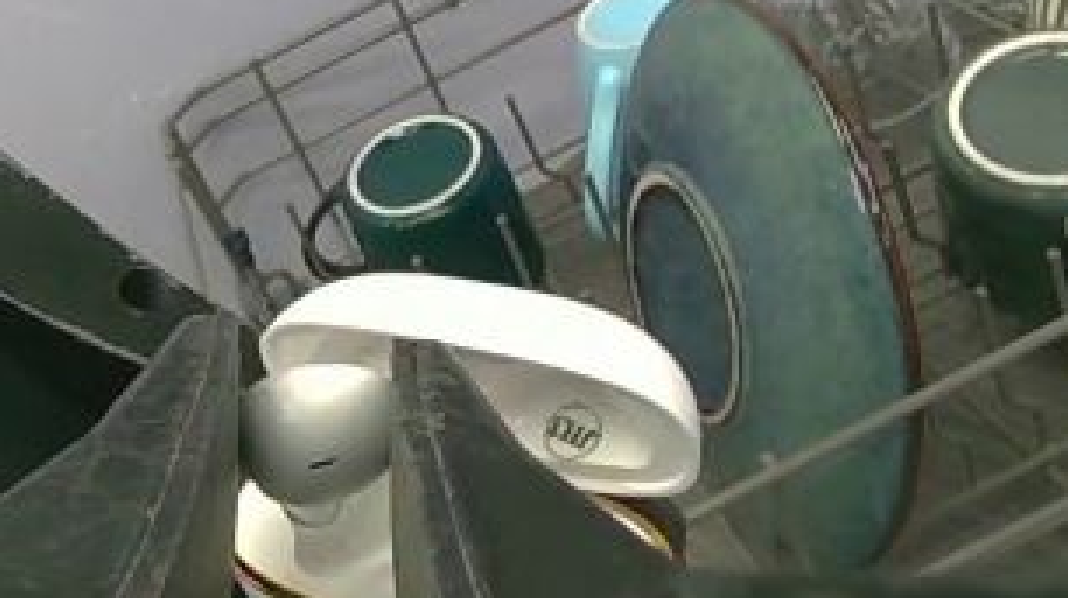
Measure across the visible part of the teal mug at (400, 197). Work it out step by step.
Physical size ≈ 9.7 cm
Opposite edges: (325, 195), (521, 202)
Apparent size = √((521 - 325)² + (202 - 195)²) = 196 px
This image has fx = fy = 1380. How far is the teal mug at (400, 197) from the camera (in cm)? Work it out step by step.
Distance from the camera = focal length · physical size / apparent size = 1380 · 9.7 / 196 = 68.3 cm
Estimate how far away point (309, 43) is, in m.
0.80
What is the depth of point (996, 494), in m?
0.53
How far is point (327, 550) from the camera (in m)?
0.15
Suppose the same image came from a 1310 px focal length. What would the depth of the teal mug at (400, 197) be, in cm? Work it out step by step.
Distance from the camera = focal length · physical size / apparent size = 1310 · 9.7 / 196 = 64.8 cm
